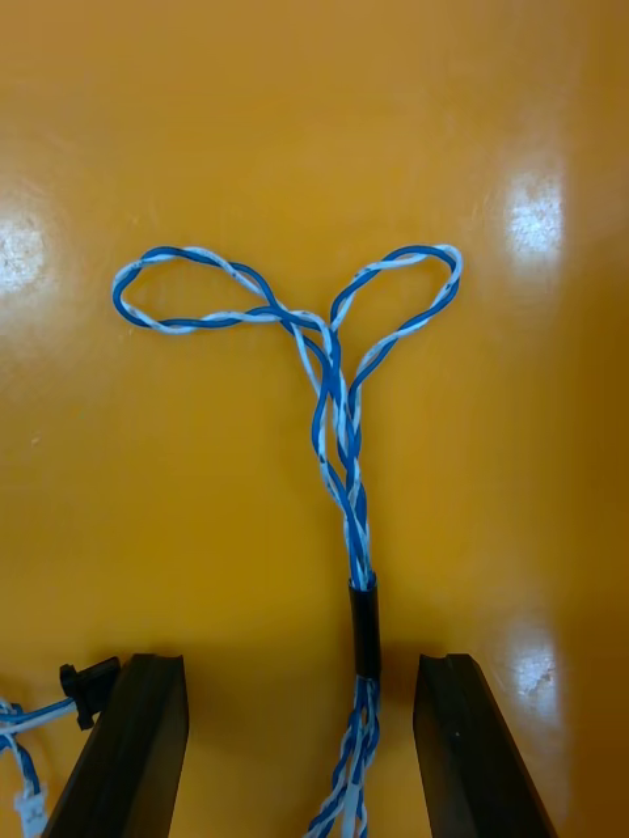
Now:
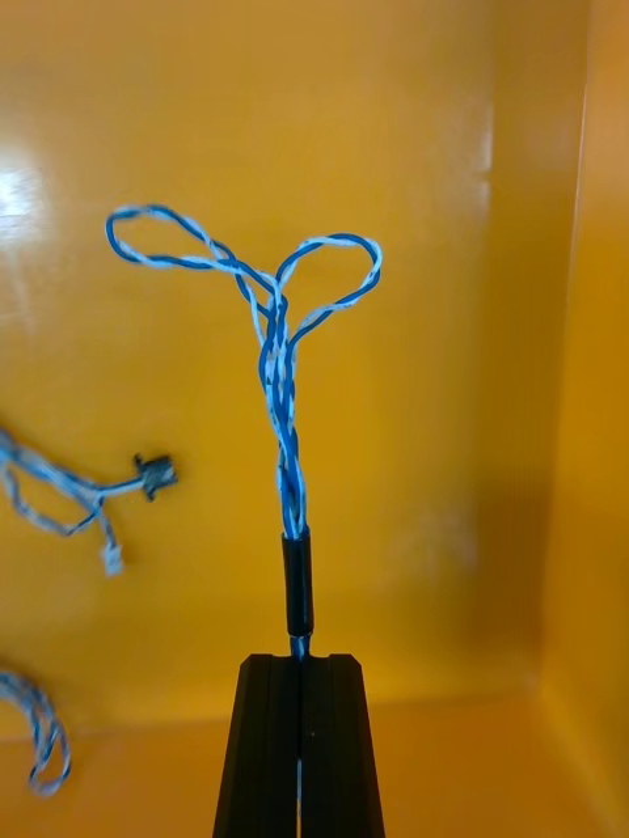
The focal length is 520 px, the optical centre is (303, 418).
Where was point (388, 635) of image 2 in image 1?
out of view
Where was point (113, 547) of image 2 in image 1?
[34, 794]
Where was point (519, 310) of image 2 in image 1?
out of view
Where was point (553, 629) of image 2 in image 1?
out of view
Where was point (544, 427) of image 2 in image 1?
out of view
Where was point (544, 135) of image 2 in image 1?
out of view
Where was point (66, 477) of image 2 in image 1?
out of view
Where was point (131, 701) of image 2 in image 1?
out of view
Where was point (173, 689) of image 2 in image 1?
out of view
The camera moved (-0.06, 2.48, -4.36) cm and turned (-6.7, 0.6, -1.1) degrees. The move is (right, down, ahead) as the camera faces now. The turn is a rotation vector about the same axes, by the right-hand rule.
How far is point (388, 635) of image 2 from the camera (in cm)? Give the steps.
In image 1: out of view, so can't triangulate
Estimated depth ~ 17.6 cm
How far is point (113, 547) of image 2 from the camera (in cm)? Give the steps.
In image 1: (34, 794)
Lens distortion: too large to triangulate
Estimated depth ~ 15.8 cm
